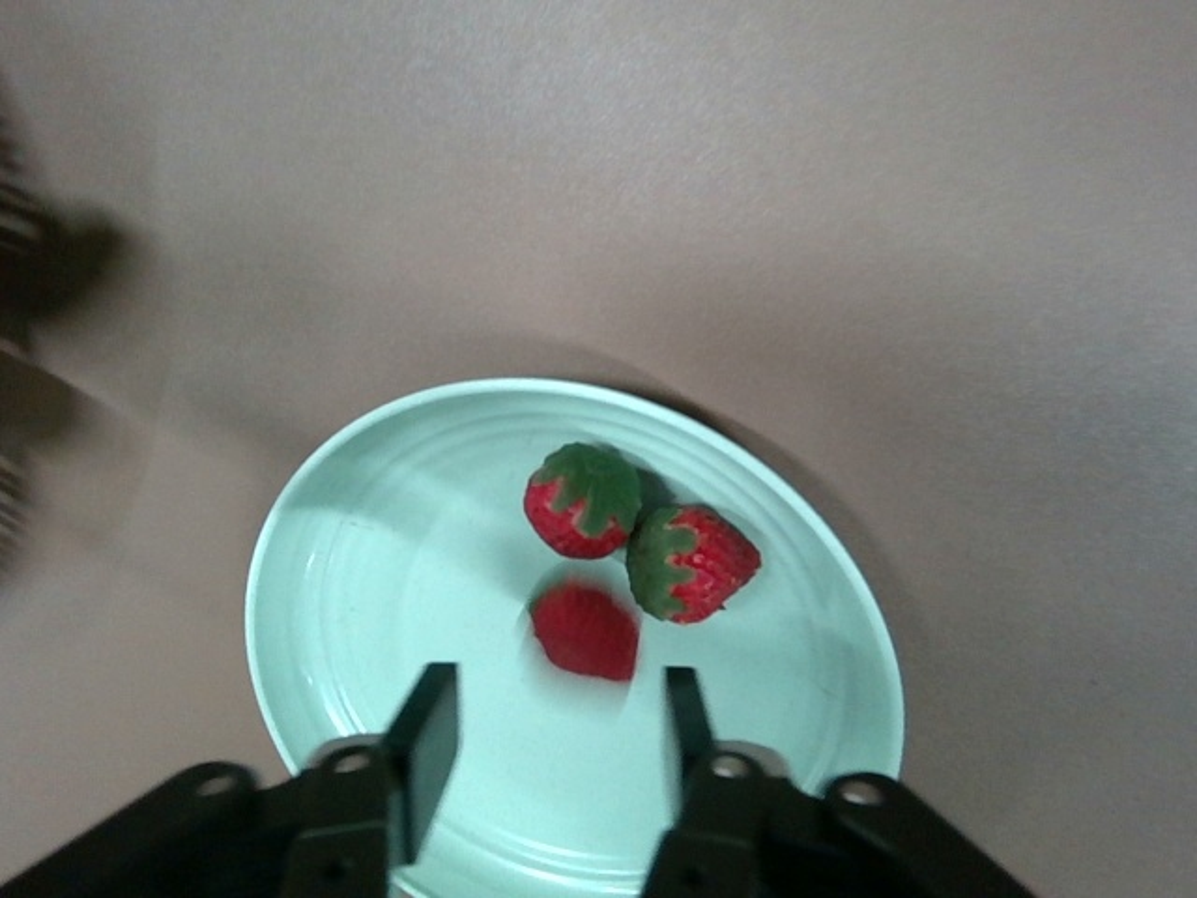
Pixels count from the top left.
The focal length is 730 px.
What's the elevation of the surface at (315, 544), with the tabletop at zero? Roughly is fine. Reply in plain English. It's 17 mm up.
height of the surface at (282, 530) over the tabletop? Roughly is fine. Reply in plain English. Its height is 24 mm.
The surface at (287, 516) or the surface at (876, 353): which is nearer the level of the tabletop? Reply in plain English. It's the surface at (876, 353).
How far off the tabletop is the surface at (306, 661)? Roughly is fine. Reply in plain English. It's 17 mm up.
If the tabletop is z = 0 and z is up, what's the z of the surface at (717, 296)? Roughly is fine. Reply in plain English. Its height is 0 mm.
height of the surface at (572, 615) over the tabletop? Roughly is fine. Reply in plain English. It's 18 mm up.
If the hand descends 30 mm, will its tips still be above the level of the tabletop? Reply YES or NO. YES.
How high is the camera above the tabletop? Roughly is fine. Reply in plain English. The camera is at 198 mm.
